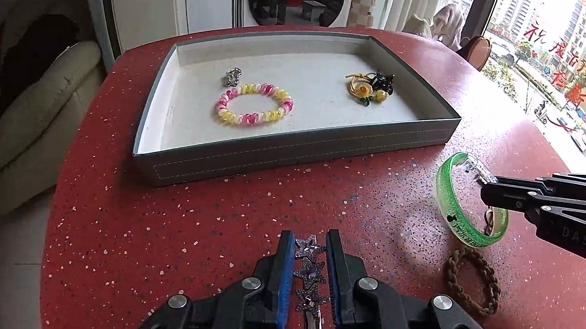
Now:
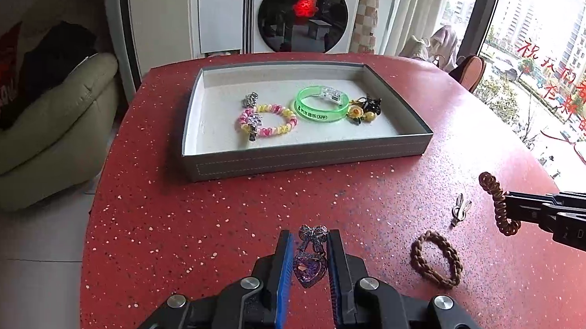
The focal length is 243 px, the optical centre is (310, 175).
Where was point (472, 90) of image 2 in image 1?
[480, 71]
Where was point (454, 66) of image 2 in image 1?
[458, 47]
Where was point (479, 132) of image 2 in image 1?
[499, 118]
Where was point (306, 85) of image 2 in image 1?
[302, 60]
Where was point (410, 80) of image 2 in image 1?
[419, 57]
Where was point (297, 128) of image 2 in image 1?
[292, 113]
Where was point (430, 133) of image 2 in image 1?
[456, 118]
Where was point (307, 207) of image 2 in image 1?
[306, 222]
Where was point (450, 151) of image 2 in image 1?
[474, 139]
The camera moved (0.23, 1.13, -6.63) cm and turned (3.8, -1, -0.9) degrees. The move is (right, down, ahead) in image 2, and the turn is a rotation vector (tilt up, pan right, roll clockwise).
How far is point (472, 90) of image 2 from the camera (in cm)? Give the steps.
Match in image 1: (480, 71)
Lens distortion: too large to triangulate
Depth by eye ≈ 84.1 cm
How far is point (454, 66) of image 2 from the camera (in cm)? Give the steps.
Match in image 1: (458, 47)
Lens distortion: too large to triangulate
Depth by eye ≈ 87.3 cm
